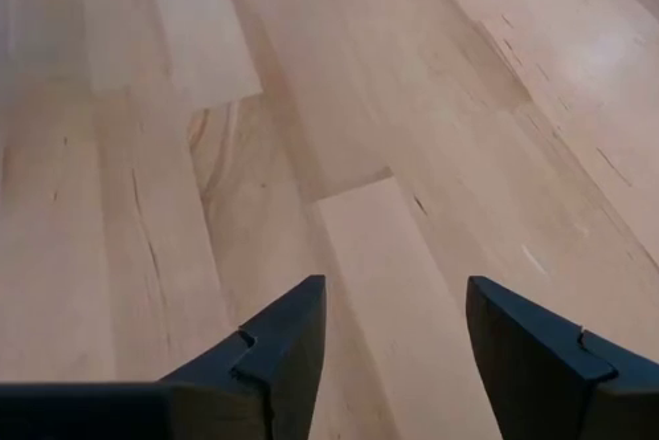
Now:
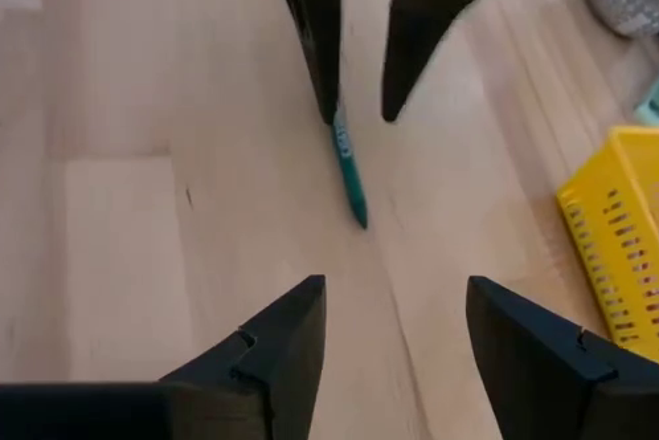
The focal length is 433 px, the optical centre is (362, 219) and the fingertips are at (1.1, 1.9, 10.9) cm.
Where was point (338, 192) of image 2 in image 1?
[552, 168]
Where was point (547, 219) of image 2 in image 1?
out of view
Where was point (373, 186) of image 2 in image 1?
[587, 155]
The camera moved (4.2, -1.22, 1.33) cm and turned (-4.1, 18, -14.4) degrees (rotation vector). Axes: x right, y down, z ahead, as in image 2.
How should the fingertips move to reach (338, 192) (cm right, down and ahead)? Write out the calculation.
Same point in image 1: (552, 168)
Lens distortion: small
Corrected for the turn = (552, 168) rotated by (4.1, -18, 14.4) degrees = (417, 171)
Disparity in x = 417 - 338 = 79 px
Pixels from centre = 417 - 362 = 55 px
Depth = (focal length * move right - pixels from centre * move ahead) / disparity = (433 * 4.2 - 55 * 1.33) / 79 = (1818.6 - 73.15) / 79 = 1745.45 / 79 = 22.1 cm
Right of the camera = (x - centre x) * depth / focal length = (338 - 362) * 22.1 / 433 = -1.2 cm
Down from the camera = (y - centre y) * depth / focal length = (192 - 219) * 22.1 / 433 = -1.4 cm
From the fingertips = (right, down, depth) - fingertips = (-1.2, -1.4, 22.1) - (1.1, 1.9, 10.9) = (-2.3, -3.3, 11.2) cm
Between the fingers? no
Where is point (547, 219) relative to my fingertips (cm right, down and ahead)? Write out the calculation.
Same point in image 1: out of view, so can't triangulate
Depth ~ 27.2 cm
Right of the camera = (x - centre x) * depth / focal length = (547 - 362) * 27.2 / 433 = 11.6 cm
Down from the camera = (y - centre y) * depth / focal length = (219 - 219) * 27.2 / 433 = 0.0 cm
From the fingertips = (right, down, depth) - fingertips = (11.6, 0.0, 27.2) - (1.1, 1.9, 10.9) = (10.5, -1.9, 16.3) cm
Between the fingers? no
